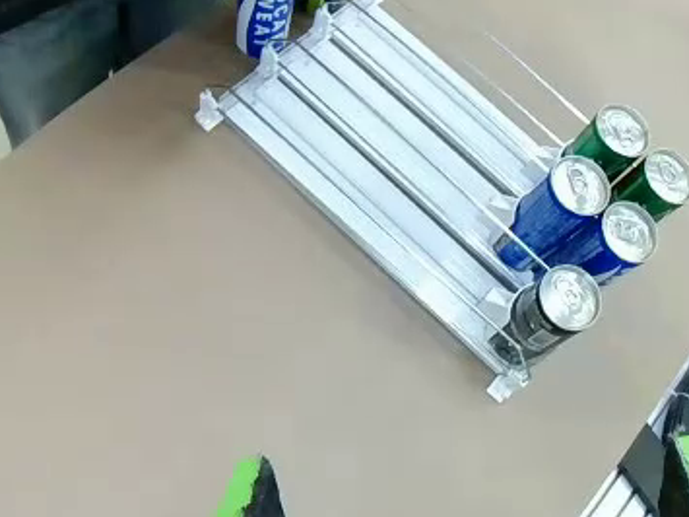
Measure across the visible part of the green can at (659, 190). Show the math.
Actual size ≈ 4.9 cm
Opposite edges: (635, 166), (676, 207)
Size in the image = sqrt((676 - 635)^2 + (207 - 166)^2) = 58 px
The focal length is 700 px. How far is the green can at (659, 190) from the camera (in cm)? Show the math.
Distance from the camera = focal length * actual size / size in the image = 700 * 4.9 / 58 = 59.1 cm
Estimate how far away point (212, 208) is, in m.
0.599
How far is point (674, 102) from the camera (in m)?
0.794
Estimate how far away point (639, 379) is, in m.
0.658
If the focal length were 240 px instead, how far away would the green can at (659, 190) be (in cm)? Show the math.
Distance from the camera = focal length * actual size / size in the image = 240 * 4.9 / 58 = 20.3 cm
